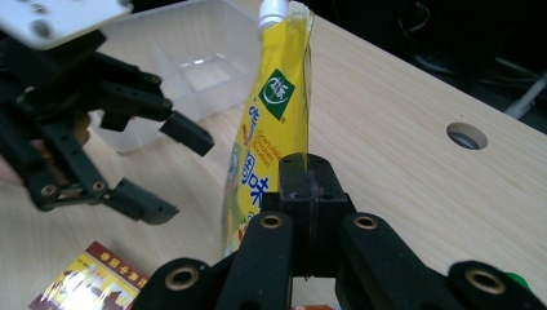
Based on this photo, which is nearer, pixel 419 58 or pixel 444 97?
pixel 444 97

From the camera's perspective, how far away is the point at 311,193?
0.079 m

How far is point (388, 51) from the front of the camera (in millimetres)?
1522

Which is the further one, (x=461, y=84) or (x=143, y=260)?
(x=461, y=84)

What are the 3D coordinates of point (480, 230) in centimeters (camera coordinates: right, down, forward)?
(20.5, 7.5, 27.5)

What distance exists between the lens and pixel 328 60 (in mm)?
471

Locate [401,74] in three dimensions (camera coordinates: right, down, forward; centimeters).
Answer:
(20.6, -12.9, 44.6)

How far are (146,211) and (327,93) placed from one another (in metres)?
0.315

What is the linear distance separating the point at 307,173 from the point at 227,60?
0.413 metres

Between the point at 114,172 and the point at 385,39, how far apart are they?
1.392 metres

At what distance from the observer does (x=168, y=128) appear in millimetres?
219

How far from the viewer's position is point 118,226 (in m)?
0.275

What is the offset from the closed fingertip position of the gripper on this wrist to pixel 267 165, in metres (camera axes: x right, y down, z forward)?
(-0.011, -0.001, 0.023)

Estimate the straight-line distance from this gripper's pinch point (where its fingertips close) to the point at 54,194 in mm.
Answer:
127

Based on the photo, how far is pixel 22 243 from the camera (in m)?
0.264

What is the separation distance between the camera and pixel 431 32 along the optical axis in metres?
1.598

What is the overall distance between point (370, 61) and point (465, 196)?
26.8 centimetres

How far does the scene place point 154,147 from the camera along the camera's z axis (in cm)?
34.2

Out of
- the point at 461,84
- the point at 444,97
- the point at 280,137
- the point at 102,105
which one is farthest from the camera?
the point at 461,84

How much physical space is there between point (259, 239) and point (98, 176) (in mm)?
137

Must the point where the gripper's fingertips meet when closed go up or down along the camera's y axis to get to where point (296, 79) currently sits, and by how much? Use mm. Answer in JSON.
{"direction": "up", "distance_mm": 36}

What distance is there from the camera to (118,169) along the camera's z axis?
0.320 m

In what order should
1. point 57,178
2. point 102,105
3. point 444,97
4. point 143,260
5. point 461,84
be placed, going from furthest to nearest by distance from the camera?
point 461,84 → point 444,97 → point 143,260 → point 102,105 → point 57,178

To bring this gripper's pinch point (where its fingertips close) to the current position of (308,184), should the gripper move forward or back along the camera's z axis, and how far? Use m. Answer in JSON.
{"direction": "back", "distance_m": 0.028}

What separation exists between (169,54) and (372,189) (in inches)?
13.59

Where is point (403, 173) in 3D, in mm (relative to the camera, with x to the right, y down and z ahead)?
(148, 21, 319)

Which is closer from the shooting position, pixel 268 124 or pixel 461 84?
pixel 268 124
